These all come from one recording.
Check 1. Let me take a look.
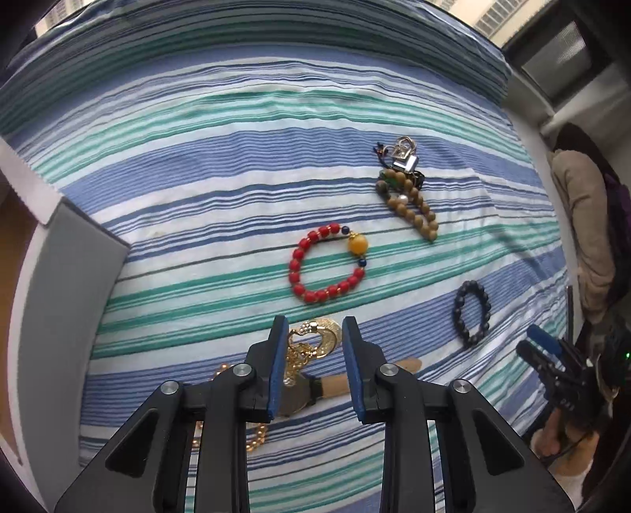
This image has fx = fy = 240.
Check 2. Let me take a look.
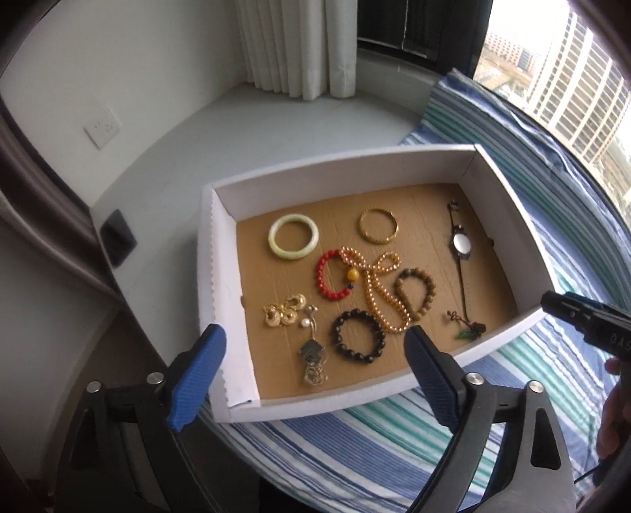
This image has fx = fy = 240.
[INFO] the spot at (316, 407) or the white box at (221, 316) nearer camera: the spot at (316, 407)
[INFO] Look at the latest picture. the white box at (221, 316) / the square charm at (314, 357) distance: 12.5 centimeters
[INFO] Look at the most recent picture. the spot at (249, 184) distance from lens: 31.8 centimeters
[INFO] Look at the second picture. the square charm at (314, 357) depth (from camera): 28.6 centimeters
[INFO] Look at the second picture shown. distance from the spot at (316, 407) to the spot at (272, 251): 22.9 centimeters
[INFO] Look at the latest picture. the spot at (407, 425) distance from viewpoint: 24.7 centimeters
